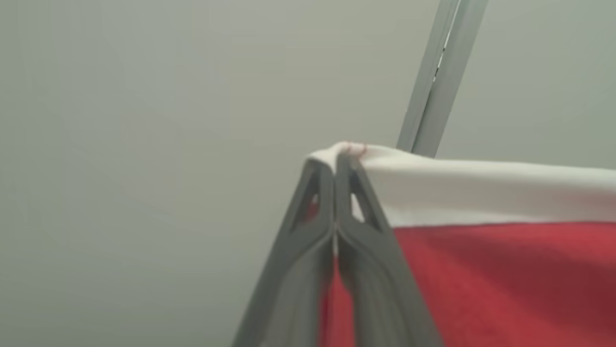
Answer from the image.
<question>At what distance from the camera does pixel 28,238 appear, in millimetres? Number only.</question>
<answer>569</answer>
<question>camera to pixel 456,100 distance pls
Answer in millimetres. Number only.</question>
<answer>643</answer>
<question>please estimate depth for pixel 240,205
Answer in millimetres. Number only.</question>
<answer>621</answer>
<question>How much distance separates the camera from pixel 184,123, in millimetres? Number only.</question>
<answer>558</answer>
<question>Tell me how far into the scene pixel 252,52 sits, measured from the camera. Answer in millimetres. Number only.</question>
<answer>543</answer>
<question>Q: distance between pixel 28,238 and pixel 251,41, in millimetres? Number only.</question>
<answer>381</answer>
